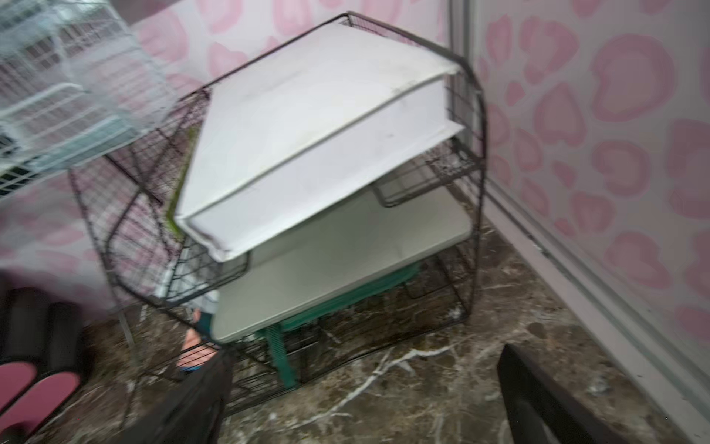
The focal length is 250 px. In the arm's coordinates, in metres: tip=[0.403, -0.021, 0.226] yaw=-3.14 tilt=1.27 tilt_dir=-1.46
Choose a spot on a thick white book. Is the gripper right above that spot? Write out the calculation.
Thick white book: at (314, 127)
Where the gripper would land: (430, 443)
Gap right in the picture ≈ -0.014 m
Gap up in the picture ≈ 0.107 m
Picture right, in the arm's axes = (cos(yaw), sin(yaw)) = (cos(-3.14), sin(-3.14)) = (-1.000, -0.002)
Picture up, in the arm's axes = (-sin(yaw), cos(yaw)) = (0.002, -1.000)
Move = gap right * picture right + gap up * picture up = -0.014 * (-1.000, -0.002) + 0.107 * (0.002, -1.000) = (0.014, -0.107) m
Target = tip + move = (0.403, -0.021) + (0.014, -0.107) = (0.417, -0.128) m
Length of the move = sqrt(0.014^2 + (-0.107)^2) = 0.108 m
Lined up (within 0.02 m)? 0.108 >= 0.02, so no
